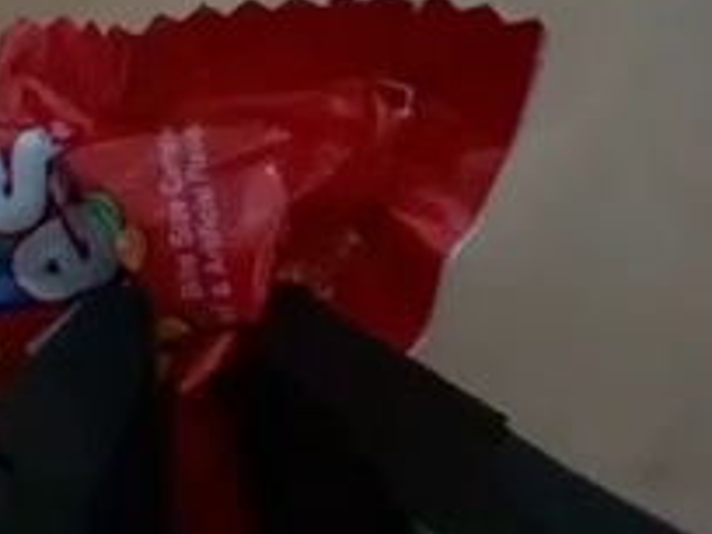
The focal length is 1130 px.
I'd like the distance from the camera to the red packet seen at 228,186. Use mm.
101 millimeters.
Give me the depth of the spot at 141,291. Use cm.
10.0 centimeters.
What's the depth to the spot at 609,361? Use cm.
14.1 centimeters.
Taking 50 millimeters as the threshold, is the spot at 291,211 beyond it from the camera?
Yes.
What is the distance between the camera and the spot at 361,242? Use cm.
10.8 centimeters.
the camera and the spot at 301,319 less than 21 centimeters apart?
Yes.
